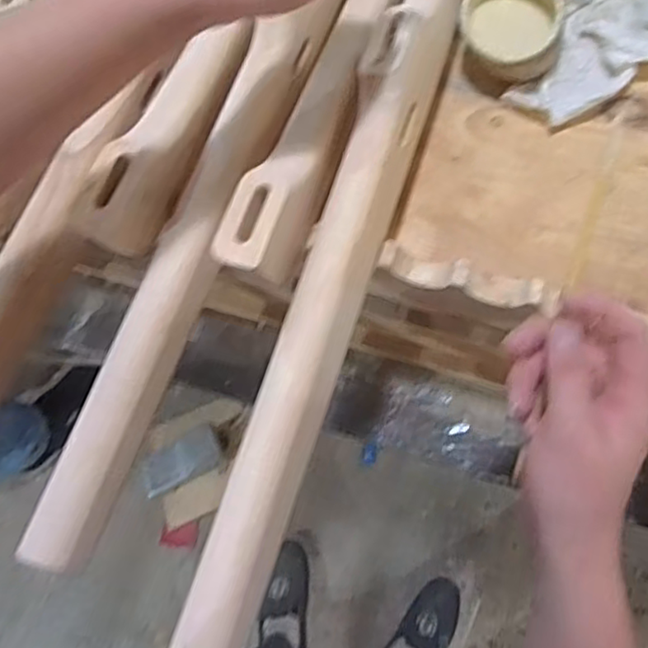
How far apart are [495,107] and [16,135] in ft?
1.149

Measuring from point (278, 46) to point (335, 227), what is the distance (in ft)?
0.514

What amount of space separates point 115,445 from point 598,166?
380mm

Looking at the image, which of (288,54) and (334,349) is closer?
(334,349)

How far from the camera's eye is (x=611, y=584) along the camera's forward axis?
1.007 ft

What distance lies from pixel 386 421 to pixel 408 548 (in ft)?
2.475

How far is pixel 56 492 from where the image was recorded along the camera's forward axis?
40.4 centimetres

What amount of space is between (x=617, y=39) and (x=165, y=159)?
35.9 cm

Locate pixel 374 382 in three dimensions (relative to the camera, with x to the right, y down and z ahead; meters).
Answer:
(0.056, 0.054, 0.656)

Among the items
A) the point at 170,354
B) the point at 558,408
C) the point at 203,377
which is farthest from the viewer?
the point at 203,377

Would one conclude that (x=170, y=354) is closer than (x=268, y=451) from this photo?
No

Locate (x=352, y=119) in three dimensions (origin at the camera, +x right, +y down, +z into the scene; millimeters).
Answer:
(21, -144, 428)

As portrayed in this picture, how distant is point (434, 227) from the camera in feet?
1.531

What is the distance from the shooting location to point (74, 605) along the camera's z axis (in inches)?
58.21

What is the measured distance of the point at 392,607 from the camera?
1.284m

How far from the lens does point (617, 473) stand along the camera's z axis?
0.297m

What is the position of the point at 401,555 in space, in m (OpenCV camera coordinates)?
(0.164, 0.428, 1.303)

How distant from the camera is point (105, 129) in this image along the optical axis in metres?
0.460

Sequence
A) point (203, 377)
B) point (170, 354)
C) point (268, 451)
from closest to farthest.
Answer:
point (268, 451), point (170, 354), point (203, 377)

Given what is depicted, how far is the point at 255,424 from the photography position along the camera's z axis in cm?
38.8

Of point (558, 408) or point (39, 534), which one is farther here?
point (39, 534)

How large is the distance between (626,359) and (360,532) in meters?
1.123

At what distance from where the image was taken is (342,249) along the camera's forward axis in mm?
397
